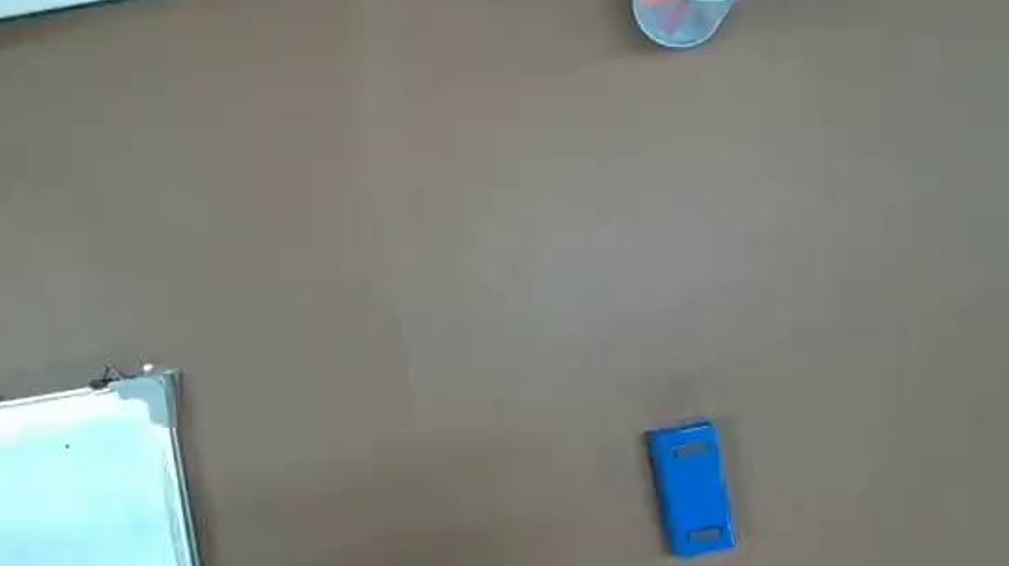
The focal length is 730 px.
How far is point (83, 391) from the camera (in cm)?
62.1
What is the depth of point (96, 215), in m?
0.630
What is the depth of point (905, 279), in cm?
63.7
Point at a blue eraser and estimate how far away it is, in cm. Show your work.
Location: (684, 451)
Endpoints: (680, 424), (702, 551)
Size in the image = sqrt((702 - 680)^2 + (551 - 424)^2) = 129 px
Physical size ≈ 11.0 cm
Distance = focal length * physical size / size in the image = 730 * 11.0 / 129 = 62.2 cm
